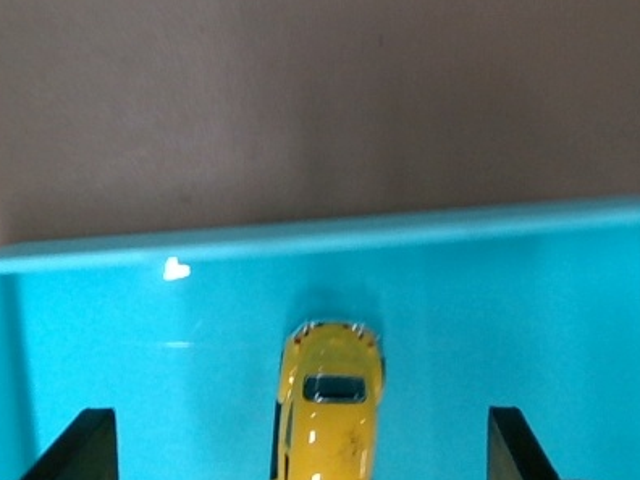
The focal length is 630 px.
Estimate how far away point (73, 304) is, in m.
0.276
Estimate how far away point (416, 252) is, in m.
0.290
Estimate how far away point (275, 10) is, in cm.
27.7
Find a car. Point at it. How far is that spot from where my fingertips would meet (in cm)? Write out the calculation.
Where the fingertips would meet: pixel (303, 419), depth ≈ 16.4 cm
Car: pixel (325, 438), depth ≈ 24.7 cm
Ahead = object depth - fingertip depth = 24.7 - 16.4 = 8.3 cm
Right of the fingertips ≈ 0.4 cm
Down from the fingertips ≈ 3.9 cm
Total distance = √(ahead² + right² + down²) = √(8.3² + 0.4² + 3.9²) = 9.2 cm
